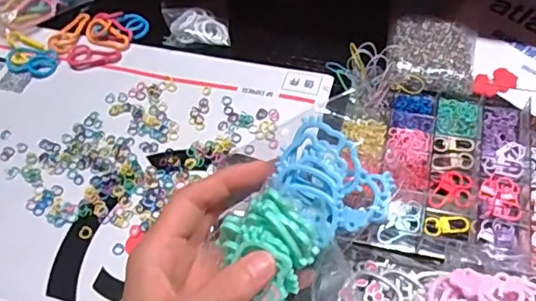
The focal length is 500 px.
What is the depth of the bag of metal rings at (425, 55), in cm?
42.8
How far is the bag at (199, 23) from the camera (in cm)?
46.1
